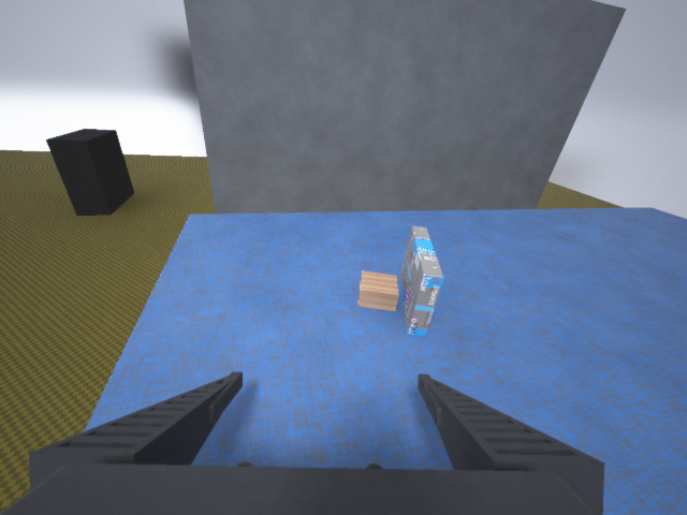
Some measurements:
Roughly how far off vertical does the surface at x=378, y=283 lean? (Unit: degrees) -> 90°.
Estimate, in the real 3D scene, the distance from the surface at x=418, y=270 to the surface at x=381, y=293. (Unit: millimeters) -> 41mm.
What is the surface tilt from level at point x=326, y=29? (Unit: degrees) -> 90°.
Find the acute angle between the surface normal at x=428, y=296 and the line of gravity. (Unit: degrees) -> 90°.
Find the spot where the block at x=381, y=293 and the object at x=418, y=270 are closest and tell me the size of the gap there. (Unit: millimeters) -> 9mm.
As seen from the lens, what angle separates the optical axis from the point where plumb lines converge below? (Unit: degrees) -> 60°.
